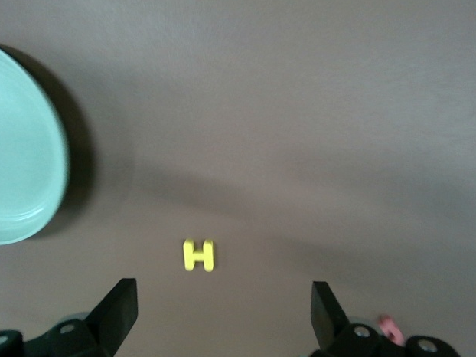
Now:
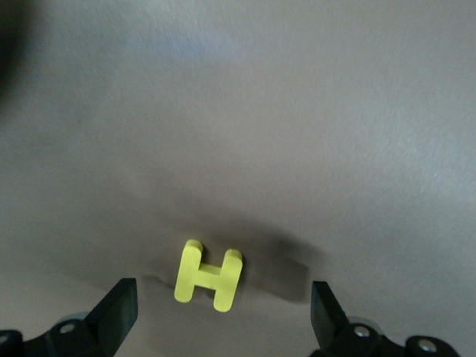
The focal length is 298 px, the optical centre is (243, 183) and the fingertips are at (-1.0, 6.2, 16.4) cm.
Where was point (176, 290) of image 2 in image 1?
[185, 265]
